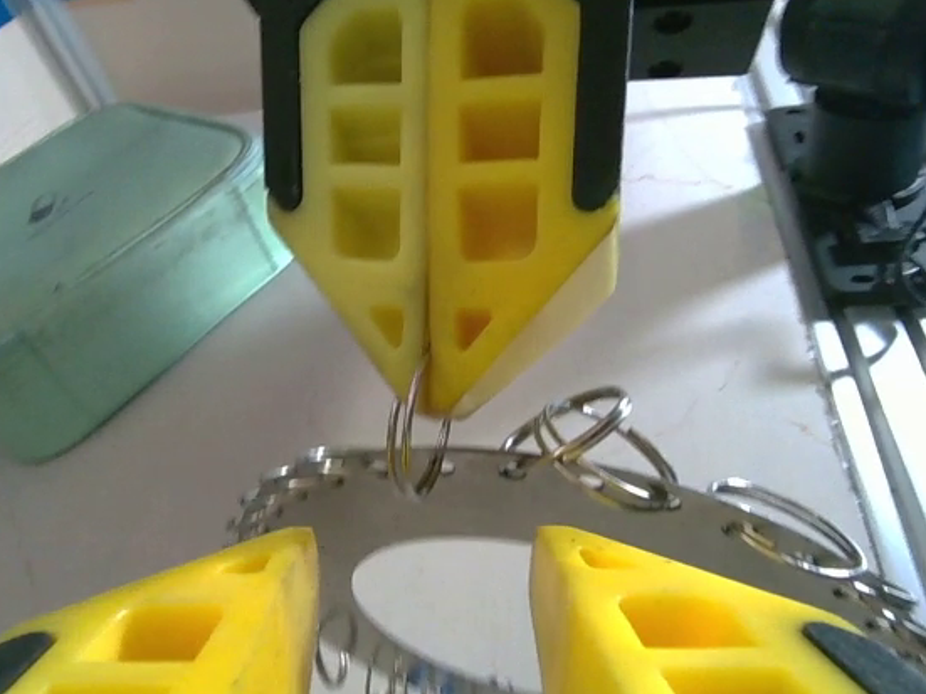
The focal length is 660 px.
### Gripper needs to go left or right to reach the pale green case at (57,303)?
left

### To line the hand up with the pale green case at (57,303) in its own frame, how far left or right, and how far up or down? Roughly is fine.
left 202 millimetres; down 80 millimetres

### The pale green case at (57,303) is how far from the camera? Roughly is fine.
367 millimetres

